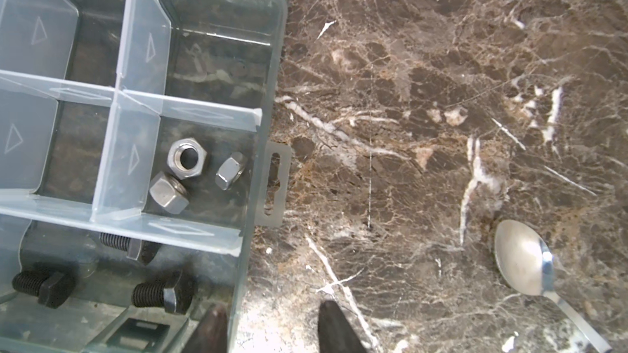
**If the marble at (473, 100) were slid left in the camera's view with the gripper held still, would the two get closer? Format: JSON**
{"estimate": "yes"}

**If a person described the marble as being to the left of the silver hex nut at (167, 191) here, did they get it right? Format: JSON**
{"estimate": "no"}

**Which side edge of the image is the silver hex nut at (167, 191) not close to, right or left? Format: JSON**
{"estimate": "right"}

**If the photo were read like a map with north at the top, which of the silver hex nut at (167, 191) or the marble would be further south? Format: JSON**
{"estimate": "the silver hex nut"}

